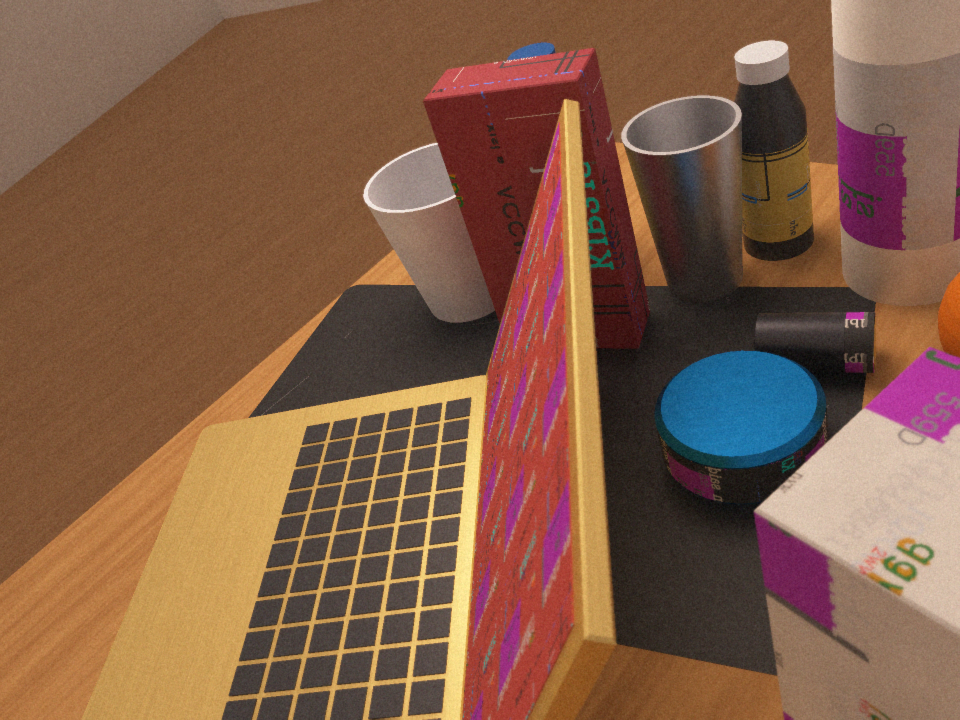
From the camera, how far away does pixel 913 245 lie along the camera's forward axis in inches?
19.52

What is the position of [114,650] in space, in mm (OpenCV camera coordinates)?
(-196, 156, 479)

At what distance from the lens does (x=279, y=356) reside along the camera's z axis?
0.673m

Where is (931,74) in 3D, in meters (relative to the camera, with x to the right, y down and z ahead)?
(0.219, -0.138, 0.433)

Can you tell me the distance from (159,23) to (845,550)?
173.52 inches

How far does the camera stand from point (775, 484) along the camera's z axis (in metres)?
0.435

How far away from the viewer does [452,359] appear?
0.608 meters

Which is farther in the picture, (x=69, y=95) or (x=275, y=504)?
(x=69, y=95)

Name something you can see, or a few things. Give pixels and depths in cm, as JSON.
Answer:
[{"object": "box", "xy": [507, 166], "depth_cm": 50.1}]

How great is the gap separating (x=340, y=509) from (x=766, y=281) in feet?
1.001

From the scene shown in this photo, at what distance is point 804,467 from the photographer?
0.205m

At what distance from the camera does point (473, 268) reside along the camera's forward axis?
60.5cm

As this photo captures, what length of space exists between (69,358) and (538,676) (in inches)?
88.30

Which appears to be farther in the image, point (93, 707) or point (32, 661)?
point (32, 661)

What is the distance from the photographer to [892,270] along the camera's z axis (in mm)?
512

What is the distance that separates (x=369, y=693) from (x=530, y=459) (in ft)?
0.515

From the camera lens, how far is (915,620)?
0.175 meters

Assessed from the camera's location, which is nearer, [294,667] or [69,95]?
[294,667]
